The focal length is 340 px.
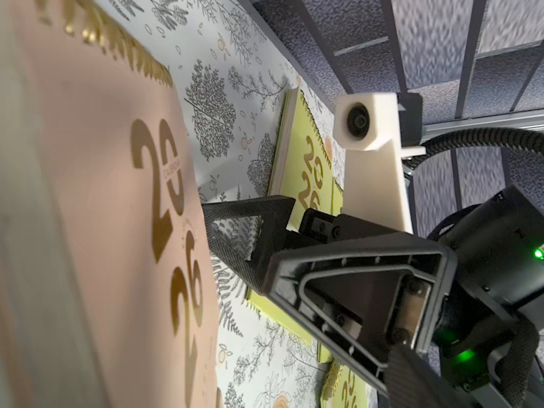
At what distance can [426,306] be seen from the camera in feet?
0.493

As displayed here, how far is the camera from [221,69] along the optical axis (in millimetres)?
241

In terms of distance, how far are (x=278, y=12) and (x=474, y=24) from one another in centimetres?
24.7

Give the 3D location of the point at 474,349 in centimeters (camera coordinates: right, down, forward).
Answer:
(13.4, 8.9, 24.1)

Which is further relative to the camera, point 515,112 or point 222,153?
point 515,112

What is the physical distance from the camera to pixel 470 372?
0.791ft

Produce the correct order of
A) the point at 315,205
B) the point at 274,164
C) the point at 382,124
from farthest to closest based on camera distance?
the point at 315,205 → the point at 274,164 → the point at 382,124

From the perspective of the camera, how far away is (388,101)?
0.188 m

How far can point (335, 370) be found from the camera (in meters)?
0.421

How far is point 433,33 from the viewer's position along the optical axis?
42.2 centimetres

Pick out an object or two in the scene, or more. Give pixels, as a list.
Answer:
- calendar (103, 194)

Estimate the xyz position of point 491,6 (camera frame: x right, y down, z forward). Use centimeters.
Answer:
(24.8, -21.1, 37.5)

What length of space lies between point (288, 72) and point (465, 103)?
0.463m

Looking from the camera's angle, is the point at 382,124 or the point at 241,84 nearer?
the point at 382,124

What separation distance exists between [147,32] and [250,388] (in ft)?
0.783

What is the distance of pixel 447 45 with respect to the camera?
0.453m

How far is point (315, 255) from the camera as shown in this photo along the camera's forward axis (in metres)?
0.136

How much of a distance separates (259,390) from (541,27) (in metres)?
0.512
